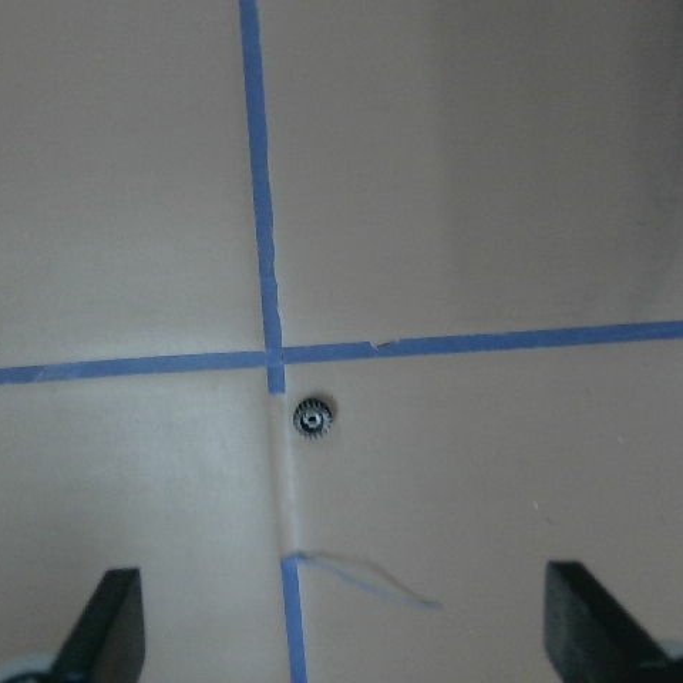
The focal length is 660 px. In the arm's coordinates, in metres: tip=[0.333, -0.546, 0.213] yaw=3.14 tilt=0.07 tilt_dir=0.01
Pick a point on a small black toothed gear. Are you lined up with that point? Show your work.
Small black toothed gear: pixel (313, 419)
Going straight down, the gripper lands at: (340, 399)
Offset right in the picture ~ -0.015 m
Offset up in the picture ~ -0.011 m
Picture right, in the arm's axes = (cos(yaw), sin(yaw)) = (cos(3.14), sin(3.14)) = (-1.000, 0.002)
Picture up, in the arm's axes = (-sin(yaw), cos(yaw)) = (-0.002, -1.000)
Move = offset right * picture right + offset up * picture up = -0.015 * (-1.000, 0.002) + (-0.011) * (-0.002, -1.000) = (0.015, 0.011) m
New position = tip + move = (0.333, -0.546) + (0.015, 0.011) = (0.348, -0.535) m
Length of the move = sqrt(0.015**2 + 0.011**2) = 0.019 m
Lined up (within 0.02 m)? 0.019 < 0.02, so yes
